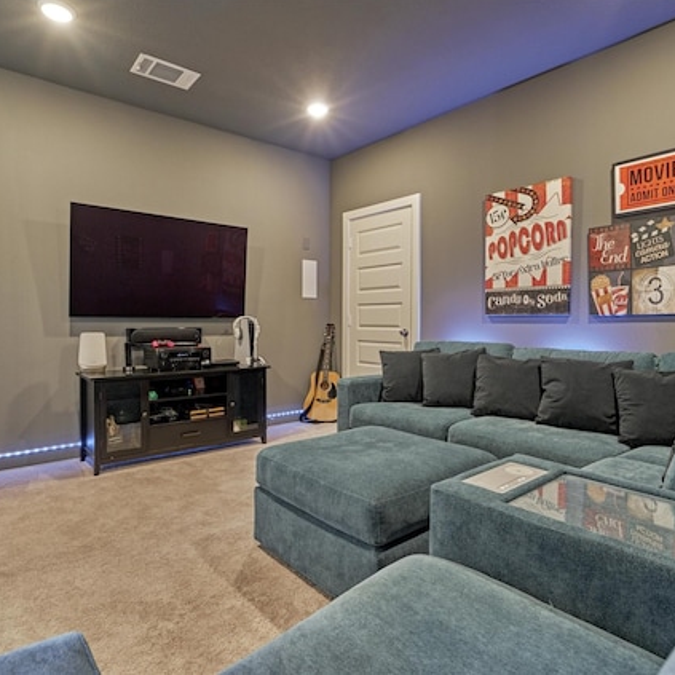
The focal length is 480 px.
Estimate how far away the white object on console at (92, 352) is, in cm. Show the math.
Endpoints: (93, 331), (93, 372)
Real size ≈ 29.4 cm
Apparent size = 372 - 331 = 41 px
Distance = focal length * real size / apparent size = 480 * 29.4 / 41 = 344.2 cm
